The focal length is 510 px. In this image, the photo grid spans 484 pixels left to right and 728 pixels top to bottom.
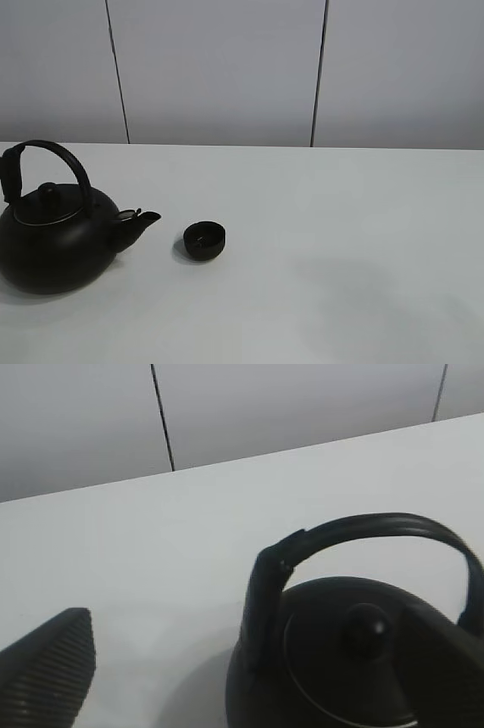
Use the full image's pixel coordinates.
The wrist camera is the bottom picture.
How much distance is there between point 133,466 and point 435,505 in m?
0.381

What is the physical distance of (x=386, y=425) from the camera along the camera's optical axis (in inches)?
29.95

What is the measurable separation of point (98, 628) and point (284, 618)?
0.714ft

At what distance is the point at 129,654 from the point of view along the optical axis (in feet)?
1.315

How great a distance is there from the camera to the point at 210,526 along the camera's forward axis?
1.729ft

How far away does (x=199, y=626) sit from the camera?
1.362ft

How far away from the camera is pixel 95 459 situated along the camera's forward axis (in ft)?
2.165

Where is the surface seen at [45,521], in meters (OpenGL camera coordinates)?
(-0.210, 0.026, -0.555)

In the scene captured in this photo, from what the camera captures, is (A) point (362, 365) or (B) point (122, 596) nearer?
(B) point (122, 596)

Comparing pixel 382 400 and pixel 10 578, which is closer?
pixel 10 578

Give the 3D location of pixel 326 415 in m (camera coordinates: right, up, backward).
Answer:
(0.117, 0.182, -0.719)

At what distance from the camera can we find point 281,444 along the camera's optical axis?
73.2 cm

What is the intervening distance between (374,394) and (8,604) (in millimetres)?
537

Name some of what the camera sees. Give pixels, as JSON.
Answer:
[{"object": "kettle", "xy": [353, 671]}]

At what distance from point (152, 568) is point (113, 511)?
11.5 centimetres

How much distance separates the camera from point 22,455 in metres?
0.629

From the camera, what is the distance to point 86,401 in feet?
1.986
